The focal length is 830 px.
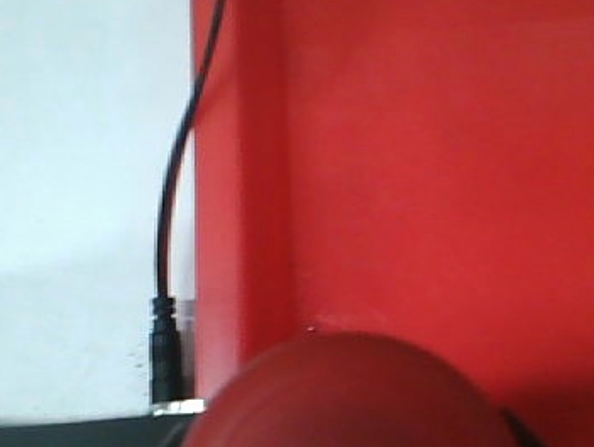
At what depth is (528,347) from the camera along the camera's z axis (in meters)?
0.239

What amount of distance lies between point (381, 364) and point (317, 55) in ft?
0.647

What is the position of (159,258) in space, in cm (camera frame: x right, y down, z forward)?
(-4.0, 1.0, 24.4)

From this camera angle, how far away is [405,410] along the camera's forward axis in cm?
8.3

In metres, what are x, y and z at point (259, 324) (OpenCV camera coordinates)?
(-0.010, 0.027, 0.226)

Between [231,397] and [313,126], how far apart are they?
0.184 m

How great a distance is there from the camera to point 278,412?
0.275 feet

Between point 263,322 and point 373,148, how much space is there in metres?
0.069

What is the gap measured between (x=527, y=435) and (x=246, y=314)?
0.412 ft

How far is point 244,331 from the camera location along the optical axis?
0.218 metres

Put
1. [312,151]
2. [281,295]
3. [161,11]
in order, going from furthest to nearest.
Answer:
[161,11], [312,151], [281,295]

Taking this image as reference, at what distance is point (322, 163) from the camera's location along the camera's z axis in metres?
0.261

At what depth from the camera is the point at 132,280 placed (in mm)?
260

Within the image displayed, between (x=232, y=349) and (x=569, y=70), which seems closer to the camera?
(x=232, y=349)

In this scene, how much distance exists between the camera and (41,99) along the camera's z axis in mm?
283

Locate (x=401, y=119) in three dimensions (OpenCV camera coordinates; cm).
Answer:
(3.3, -3.3, 26.2)

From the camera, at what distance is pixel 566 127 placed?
25.4 centimetres

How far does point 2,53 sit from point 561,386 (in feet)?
0.688

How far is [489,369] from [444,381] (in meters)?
0.158

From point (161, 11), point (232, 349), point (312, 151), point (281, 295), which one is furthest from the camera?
point (161, 11)

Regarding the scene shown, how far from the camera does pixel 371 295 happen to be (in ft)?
0.815

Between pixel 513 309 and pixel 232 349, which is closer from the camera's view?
pixel 232 349
